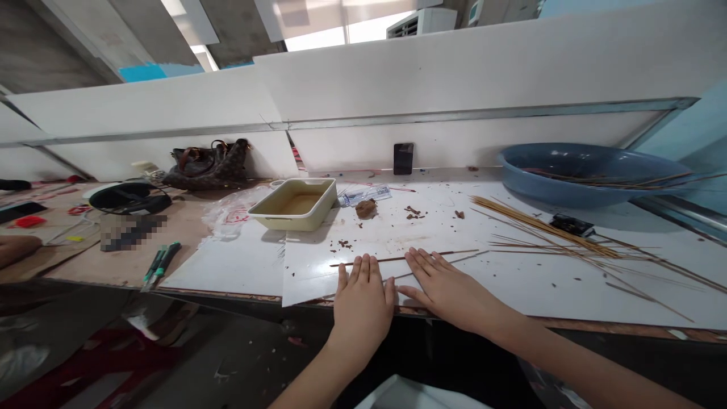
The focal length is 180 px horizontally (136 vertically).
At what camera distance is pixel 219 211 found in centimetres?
53.5

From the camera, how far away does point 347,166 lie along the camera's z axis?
0.839 meters

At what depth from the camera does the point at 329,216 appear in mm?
547

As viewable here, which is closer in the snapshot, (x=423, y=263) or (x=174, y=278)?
(x=423, y=263)

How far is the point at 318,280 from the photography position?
36.9 centimetres

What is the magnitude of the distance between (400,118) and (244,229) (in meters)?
0.700

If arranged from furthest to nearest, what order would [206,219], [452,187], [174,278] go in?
1. [452,187]
2. [206,219]
3. [174,278]

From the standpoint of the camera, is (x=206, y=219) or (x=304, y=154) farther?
(x=304, y=154)

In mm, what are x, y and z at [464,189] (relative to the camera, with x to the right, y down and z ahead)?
(383, -73, 640)

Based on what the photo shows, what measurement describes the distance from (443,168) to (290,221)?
70.9cm

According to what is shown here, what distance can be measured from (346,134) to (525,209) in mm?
681

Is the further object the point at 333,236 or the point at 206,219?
the point at 206,219

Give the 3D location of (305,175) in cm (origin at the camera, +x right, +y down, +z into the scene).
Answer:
(-26.1, -18.8, 85.5)

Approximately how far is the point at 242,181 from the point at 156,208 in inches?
14.30

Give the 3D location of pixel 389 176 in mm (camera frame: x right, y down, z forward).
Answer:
(132, -164, 777)

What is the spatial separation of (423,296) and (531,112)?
2.573ft

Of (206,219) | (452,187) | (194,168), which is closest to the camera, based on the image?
(206,219)

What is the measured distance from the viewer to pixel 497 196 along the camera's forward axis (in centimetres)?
59.3

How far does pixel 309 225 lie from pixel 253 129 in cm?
58.1

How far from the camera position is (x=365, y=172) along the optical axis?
2.719 ft

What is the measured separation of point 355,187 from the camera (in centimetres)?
70.6

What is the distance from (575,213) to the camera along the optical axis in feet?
1.708

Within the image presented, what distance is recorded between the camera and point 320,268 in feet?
1.286
